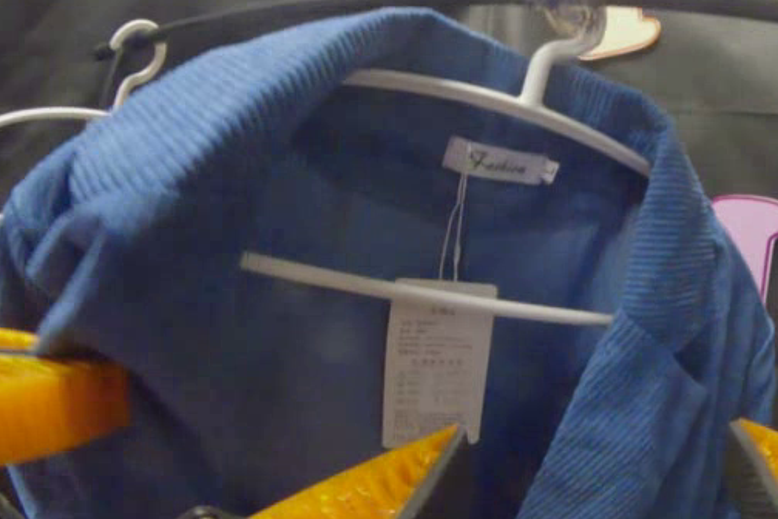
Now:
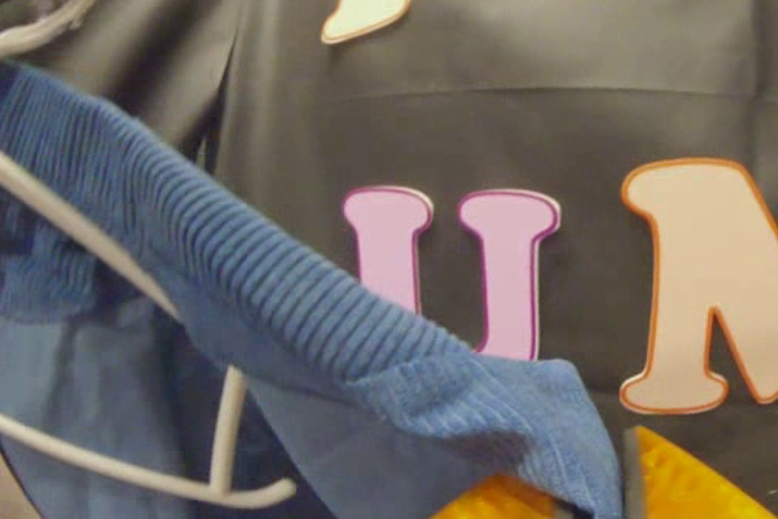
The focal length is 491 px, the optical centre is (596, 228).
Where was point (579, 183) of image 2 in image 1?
out of view
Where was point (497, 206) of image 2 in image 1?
[743, 208]
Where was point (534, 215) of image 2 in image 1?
[773, 217]
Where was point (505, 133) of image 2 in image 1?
[753, 149]
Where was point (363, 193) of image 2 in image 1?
hidden
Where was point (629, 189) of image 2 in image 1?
out of view
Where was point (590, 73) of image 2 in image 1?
out of view
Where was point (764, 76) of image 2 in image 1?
out of view
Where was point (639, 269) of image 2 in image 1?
out of view
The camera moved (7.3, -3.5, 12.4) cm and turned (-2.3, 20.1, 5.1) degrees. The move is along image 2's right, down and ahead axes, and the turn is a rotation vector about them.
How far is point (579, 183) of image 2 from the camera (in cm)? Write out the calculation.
Match in image 1: out of view, so can't triangulate
Estimated depth ~ 51.3 cm
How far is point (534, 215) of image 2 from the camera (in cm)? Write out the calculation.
Match in image 1: (773, 217)
Lens distortion: too large to triangulate
Estimated depth ~ 51.8 cm
